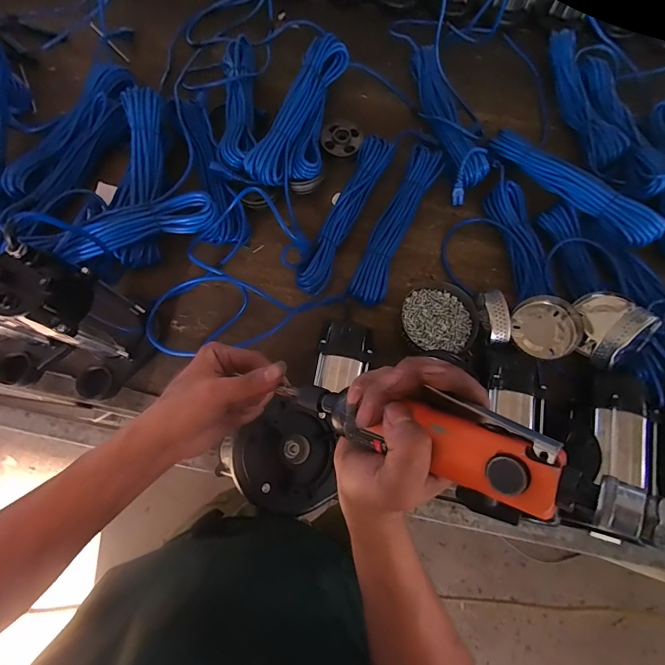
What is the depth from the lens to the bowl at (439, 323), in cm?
66.1
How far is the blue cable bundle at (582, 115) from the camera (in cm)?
78.5
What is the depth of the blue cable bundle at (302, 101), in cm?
71.8
